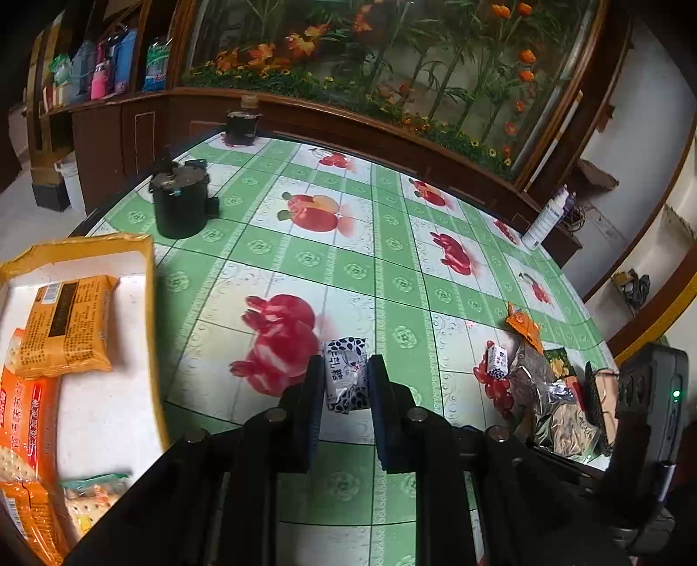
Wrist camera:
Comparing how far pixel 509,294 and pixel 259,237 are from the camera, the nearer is pixel 259,237.
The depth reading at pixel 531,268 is forty-six centimetres.
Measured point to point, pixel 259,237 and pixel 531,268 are fifty-one centimetres apart.
